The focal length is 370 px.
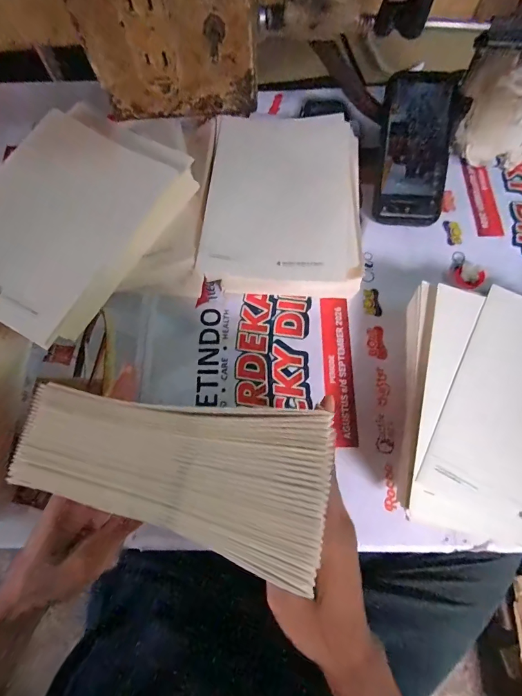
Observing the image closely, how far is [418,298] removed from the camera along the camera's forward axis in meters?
0.38

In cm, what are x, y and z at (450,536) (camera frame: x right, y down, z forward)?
(18.3, 18.2, 36.0)

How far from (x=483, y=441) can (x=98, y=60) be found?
1.527ft

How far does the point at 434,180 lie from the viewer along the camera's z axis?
458 millimetres

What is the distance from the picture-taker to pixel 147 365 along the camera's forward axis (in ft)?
1.41

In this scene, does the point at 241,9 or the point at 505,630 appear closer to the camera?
the point at 241,9

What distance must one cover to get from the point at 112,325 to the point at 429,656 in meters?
0.54

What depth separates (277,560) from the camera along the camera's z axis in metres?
0.17

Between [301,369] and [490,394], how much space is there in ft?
0.63

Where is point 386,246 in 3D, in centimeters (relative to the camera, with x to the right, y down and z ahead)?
(15.8, -12.8, 47.0)

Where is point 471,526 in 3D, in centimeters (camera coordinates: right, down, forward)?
(20.1, 17.1, 35.6)

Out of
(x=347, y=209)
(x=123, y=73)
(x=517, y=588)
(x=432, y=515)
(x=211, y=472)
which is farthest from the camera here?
(x=517, y=588)

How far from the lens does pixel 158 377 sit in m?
0.42

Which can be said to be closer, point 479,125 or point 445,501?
point 445,501

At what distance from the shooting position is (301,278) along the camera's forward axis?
0.40 meters

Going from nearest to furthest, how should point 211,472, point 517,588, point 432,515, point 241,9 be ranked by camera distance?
point 211,472 < point 241,9 < point 432,515 < point 517,588

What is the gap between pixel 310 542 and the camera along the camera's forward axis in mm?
172

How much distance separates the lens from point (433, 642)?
0.44 meters

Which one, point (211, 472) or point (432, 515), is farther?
point (432, 515)

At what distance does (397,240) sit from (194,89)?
0.30 m

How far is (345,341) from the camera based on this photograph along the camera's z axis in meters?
0.43

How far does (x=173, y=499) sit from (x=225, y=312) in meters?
0.29

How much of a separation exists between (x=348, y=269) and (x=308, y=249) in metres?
0.05
